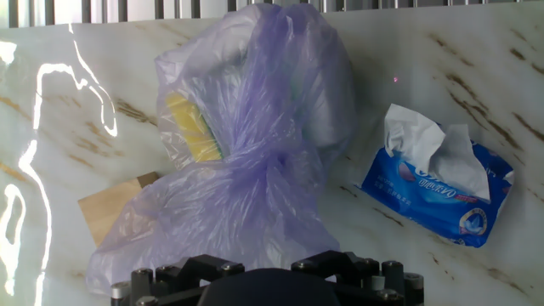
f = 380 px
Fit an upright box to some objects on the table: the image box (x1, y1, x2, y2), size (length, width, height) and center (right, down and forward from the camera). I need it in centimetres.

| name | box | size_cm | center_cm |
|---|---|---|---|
| blue tissue pack | [360, 142, 513, 247] | [13.2, 9.7, 5.5] | [16.6, 2.6, 39.6] |

